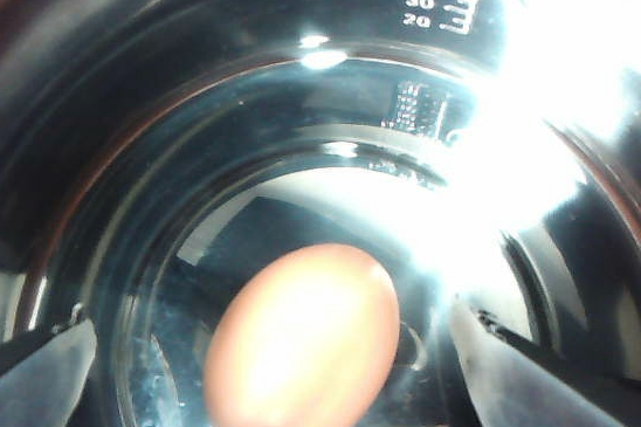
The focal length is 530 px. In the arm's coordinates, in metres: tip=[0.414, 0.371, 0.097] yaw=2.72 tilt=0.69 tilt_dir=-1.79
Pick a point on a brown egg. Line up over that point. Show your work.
Brown egg: pixel (302, 353)
Where the gripper would land: (275, 320)
Error right in the picture ≈ 0.009 m
Error up in the picture ≈ -0.009 m
Picture right, in the arm's axes = (cos(yaw), sin(yaw)) = (cos(2.72), sin(2.72)) = (-0.912, 0.409)
Picture up, in the arm's axes = (-sin(yaw), cos(yaw)) = (-0.409, -0.912)
Move = error right * picture right + error up * picture up = 0.009 * (-0.912, 0.409) + (-0.009) * (-0.409, -0.912) = (-0.005, 0.012) m
Goal = tip + move = (0.414, 0.371) + (-0.005, 0.012) = (0.409, 0.383) m
Length of the move = sqrt((-0.005)^2 + 0.012^2) = 0.013 m
Lined up before moving (within 0.02 m)? 0.013 < 0.02, so yes
